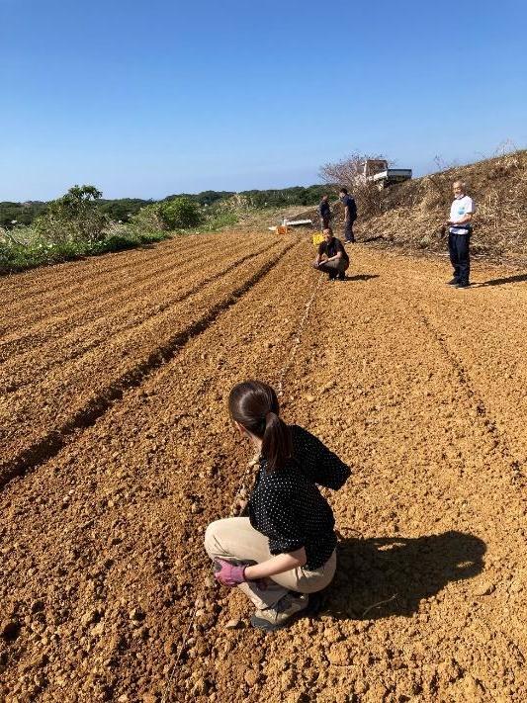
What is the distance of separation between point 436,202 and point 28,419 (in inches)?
514

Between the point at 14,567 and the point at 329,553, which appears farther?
the point at 14,567

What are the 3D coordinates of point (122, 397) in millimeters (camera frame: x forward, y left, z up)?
(4336, 1202, -395)

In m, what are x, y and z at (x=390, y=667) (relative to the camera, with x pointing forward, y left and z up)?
(2.01, -0.50, -1.25)

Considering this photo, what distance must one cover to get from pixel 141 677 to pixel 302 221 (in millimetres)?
18301

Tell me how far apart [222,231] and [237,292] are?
1300 cm

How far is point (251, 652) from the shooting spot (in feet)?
7.04

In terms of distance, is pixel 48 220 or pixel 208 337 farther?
pixel 48 220

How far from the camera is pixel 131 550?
268 centimetres

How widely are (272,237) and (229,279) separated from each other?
303 inches

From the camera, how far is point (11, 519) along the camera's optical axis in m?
2.95

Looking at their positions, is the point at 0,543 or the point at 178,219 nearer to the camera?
the point at 0,543

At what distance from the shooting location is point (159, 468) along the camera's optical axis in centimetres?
334

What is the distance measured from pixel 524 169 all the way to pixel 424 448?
39.1 feet

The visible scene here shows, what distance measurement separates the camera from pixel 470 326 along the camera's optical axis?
5.41 m

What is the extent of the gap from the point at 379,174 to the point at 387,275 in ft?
35.6

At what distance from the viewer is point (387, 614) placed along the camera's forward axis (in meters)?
2.24

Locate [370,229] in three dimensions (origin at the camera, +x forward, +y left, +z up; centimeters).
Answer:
(1505, -315, 359)

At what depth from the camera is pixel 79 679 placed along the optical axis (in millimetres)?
2082

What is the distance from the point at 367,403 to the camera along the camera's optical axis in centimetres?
398

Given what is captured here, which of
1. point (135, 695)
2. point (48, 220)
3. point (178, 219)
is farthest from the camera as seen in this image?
point (178, 219)

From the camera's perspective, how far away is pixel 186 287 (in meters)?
8.16

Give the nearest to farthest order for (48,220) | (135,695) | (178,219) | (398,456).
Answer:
(135,695)
(398,456)
(48,220)
(178,219)
